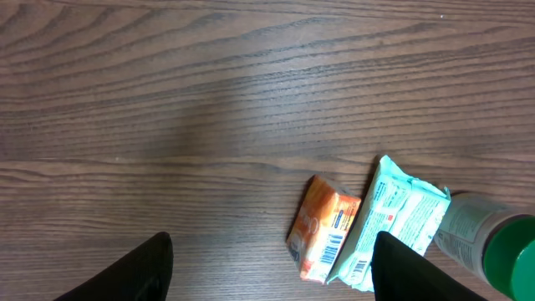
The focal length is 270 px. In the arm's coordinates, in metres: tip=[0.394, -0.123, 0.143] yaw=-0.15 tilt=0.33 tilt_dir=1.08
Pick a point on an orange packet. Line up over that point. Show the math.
Orange packet: pixel (329, 207)
Spot straight below the gripper: (247, 165)
Offset right in the image ≈ 0.059 m
Offset up in the image ≈ -0.022 m
Image right, in the arm's axes = (cos(yaw), sin(yaw)) = (cos(-0.15), sin(-0.15)) = (0.989, -0.149)
Image up, in the arm's axes = (-sin(yaw), cos(yaw)) = (0.149, 0.989)
Move = offset right * image right + offset up * image up = 0.059 * (0.989, -0.149) + (-0.022) * (0.149, 0.989) = (0.055, -0.031) m
New position = tip + move = (0.394, -0.123) + (0.055, -0.031) = (0.449, -0.154) m
Length of the move = sqrt(0.055^2 + (-0.031)^2) = 0.063 m
Lined up already (within 0.02 m)? 0.063 >= 0.02, so no
